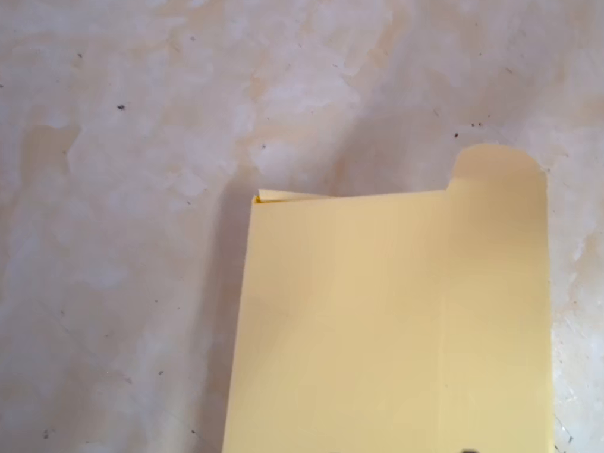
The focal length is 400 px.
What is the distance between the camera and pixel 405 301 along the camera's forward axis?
0.163 meters

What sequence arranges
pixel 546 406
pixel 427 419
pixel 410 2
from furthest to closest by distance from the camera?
1. pixel 410 2
2. pixel 427 419
3. pixel 546 406

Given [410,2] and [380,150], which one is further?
[410,2]

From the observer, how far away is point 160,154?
27.3 centimetres

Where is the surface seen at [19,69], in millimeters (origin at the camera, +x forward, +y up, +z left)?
(291, 85, 159)

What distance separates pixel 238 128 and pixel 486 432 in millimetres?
216

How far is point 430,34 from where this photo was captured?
0.283 meters

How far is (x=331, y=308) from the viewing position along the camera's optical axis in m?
0.183

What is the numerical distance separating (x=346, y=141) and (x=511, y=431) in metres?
0.189

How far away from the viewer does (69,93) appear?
0.285 meters

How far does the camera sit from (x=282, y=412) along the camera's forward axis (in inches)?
7.23

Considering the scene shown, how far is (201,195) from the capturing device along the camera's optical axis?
0.870ft

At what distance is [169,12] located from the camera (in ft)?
0.970

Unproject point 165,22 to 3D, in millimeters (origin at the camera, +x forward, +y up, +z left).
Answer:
(294, 121, 82)

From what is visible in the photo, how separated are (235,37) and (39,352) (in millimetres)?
206

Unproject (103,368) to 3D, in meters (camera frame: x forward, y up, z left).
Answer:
(0.246, -0.072, 0.102)

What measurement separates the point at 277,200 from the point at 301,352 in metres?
0.076

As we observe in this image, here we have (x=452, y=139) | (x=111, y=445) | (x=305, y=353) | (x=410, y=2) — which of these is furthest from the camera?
(x=410, y=2)

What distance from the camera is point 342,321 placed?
178 millimetres

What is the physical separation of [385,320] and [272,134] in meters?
0.149

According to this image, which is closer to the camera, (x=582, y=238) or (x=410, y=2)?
(x=582, y=238)

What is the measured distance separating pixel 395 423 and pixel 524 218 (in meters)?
0.092
